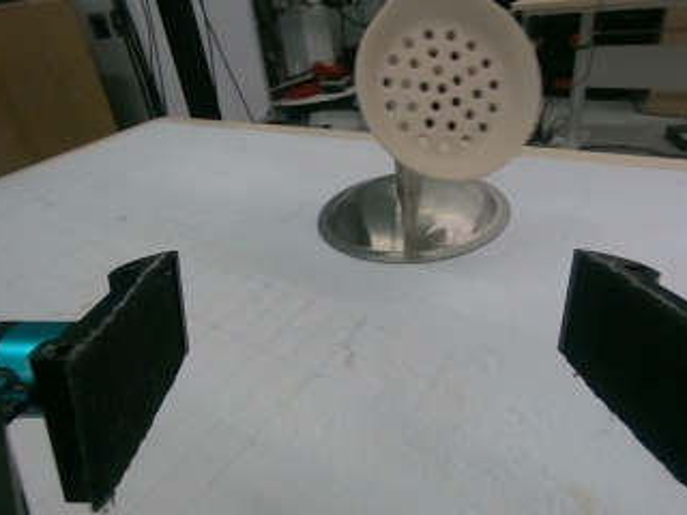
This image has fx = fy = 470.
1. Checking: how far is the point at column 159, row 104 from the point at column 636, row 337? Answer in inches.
about 69.9 inches
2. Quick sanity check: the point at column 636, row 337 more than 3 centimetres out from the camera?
yes
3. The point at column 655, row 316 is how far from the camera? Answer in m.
about 0.074 metres
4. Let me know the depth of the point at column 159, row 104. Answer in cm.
about 161.3 centimetres
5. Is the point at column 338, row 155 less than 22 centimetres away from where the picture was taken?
no
